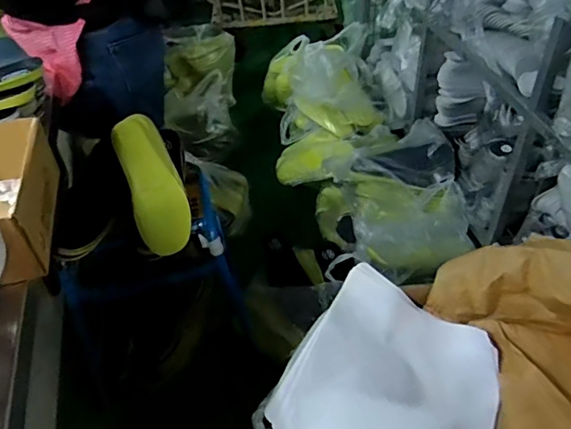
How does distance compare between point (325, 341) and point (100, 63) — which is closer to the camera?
point (325, 341)

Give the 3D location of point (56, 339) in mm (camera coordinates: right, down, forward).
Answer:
(-507, 275, 1109)

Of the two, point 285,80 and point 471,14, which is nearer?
point 471,14

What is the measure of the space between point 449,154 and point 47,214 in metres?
1.129

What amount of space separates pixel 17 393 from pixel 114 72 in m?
0.689

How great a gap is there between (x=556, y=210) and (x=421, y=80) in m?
0.617

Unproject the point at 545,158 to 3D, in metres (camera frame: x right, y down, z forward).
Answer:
(0.595, -0.128, 1.148)

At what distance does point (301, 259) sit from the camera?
1.384 metres

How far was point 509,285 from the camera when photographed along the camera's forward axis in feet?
2.741

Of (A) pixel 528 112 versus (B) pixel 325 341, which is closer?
(B) pixel 325 341

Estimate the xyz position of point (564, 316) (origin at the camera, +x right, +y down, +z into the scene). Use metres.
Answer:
(0.432, 0.158, 0.779)

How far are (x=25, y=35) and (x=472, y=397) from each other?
1035 millimetres

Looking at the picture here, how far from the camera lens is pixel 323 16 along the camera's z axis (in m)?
2.349

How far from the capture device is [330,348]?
790 millimetres

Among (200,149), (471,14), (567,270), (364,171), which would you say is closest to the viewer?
(567,270)

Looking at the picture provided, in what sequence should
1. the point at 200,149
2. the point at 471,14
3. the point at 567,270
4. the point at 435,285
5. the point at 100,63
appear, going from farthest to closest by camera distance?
1. the point at 200,149
2. the point at 471,14
3. the point at 100,63
4. the point at 435,285
5. the point at 567,270

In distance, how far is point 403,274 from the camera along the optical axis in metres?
1.225

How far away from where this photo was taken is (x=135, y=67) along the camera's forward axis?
3.410ft

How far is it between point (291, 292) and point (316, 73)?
706 millimetres

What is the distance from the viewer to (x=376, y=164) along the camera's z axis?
1357 mm

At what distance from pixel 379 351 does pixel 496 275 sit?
0.235 meters

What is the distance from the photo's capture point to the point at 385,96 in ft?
5.674

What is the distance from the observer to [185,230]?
93.8 cm
